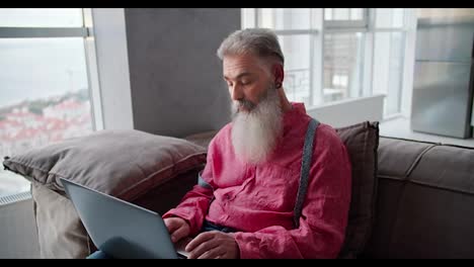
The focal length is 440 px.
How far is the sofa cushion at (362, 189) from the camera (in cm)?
126.0
